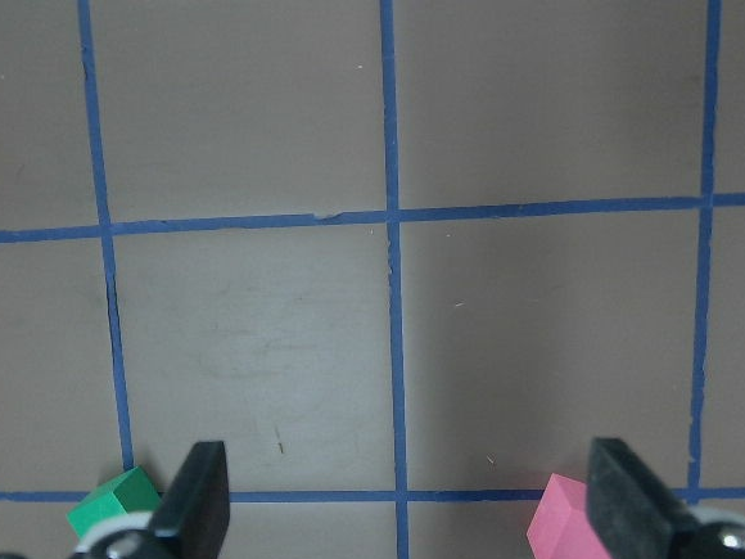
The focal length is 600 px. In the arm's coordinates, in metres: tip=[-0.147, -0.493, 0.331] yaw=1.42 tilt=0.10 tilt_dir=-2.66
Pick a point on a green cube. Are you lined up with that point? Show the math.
Green cube: pixel (129, 494)
Where the gripper would land: (411, 302)
Offset right in the image ≈ -0.237 m
Offset up in the image ≈ -0.156 m
Image right, in the arm's axes = (cos(yaw), sin(yaw)) = (cos(1.42), sin(1.42)) = (0.150, 0.989)
Image up, in the arm's axes = (-sin(yaw), cos(yaw)) = (-0.989, 0.150)
Move = offset right * image right + offset up * image up = -0.237 * (0.150, 0.989) + (-0.156) * (-0.989, 0.150) = (0.119, -0.258) m
New position = tip + move = (-0.147, -0.493) + (0.119, -0.258) = (-0.028, -0.751) m
Length of the move = sqrt(0.119^2 + (-0.258)^2) = 0.284 m
Lined up (within 0.02 m)? 0.284 >= 0.02, so no
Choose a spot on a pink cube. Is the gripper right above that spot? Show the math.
Pink cube: pixel (572, 555)
Where the gripper would land: (411, 302)
Offset right in the image ≈ 0.117 m
Offset up in the image ≈ -0.185 m
Image right, in the arm's axes = (cos(yaw), sin(yaw)) = (cos(1.42), sin(1.42)) = (0.150, 0.989)
Image up, in the arm's axes = (-sin(yaw), cos(yaw)) = (-0.989, 0.150)
Move = offset right * image right + offset up * image up = 0.117 * (0.150, 0.989) + (-0.185) * (-0.989, 0.150) = (0.201, 0.088) m
New position = tip + move = (-0.147, -0.493) + (0.201, 0.088) = (0.054, -0.405) m
Length of the move = sqrt(0.201^2 + 0.088^2) = 0.219 m
Lined up (within 0.02 m)? 0.219 >= 0.02, so no
